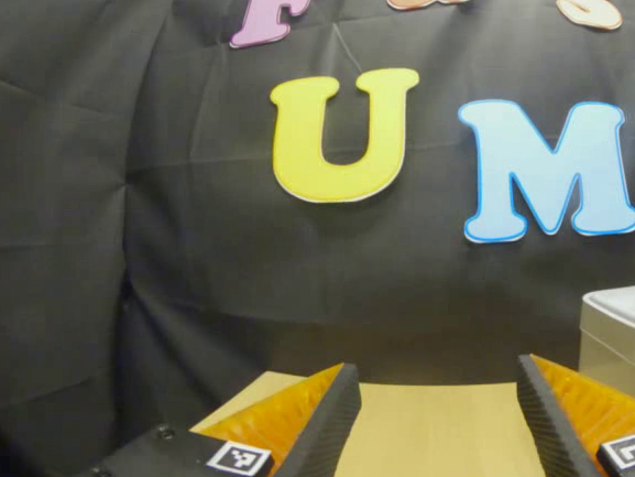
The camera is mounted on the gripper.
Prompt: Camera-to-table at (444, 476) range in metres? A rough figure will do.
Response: 0.40 m

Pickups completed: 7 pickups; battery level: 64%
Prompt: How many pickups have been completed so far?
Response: So far, 7 pickups have been completed.

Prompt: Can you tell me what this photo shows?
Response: A gripper with two orange and black fingers reaches over a tan surface, in front of a dark fabric backdrop decorated with colorful cutout letters, with part of a pale boxy object at the right.

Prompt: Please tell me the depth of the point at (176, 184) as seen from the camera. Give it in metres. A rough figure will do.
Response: 0.92 m

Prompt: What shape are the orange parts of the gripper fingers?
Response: They look roughly triangular, like wedges.

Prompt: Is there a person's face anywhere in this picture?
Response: No, there isn't.

